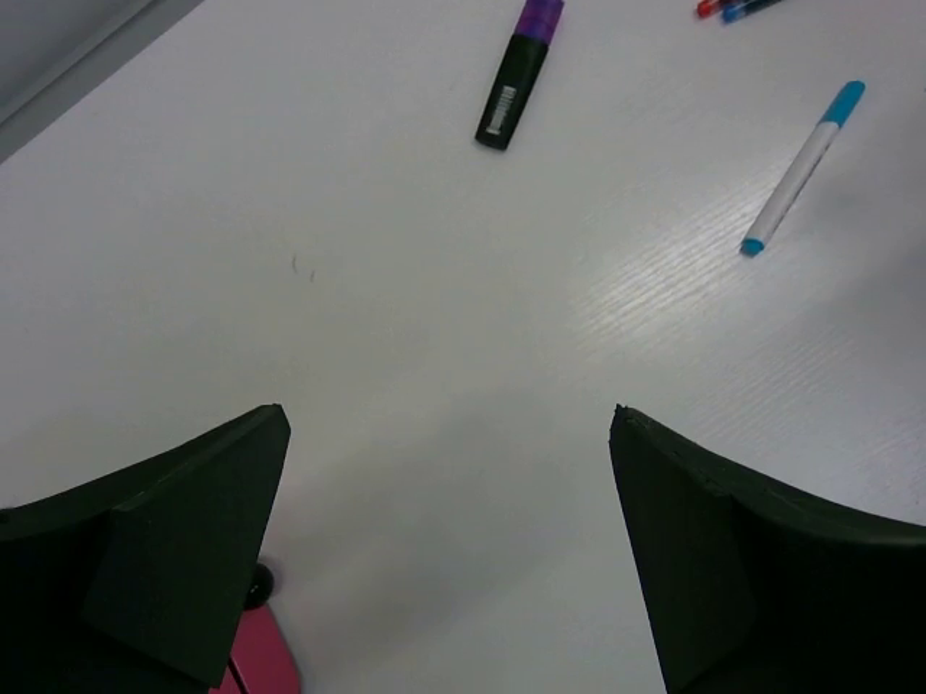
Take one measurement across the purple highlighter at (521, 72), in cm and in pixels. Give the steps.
Physical size ≈ 2.6 cm
Opposite edges: (501, 64), (537, 78)
Size in the image = √((537 − 501)² + (78 − 64)²) = 39 px
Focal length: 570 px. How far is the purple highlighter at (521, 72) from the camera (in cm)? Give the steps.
Distance from the camera = focal length × physical size / size in the image = 570 × 2.6 / 39 = 38.0 cm
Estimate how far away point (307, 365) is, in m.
0.41
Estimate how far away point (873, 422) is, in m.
0.35
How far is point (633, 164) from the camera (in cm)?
37.6
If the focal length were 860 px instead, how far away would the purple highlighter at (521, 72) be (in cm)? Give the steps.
Distance from the camera = focal length × physical size / size in the image = 860 × 2.6 / 39 = 57.3 cm
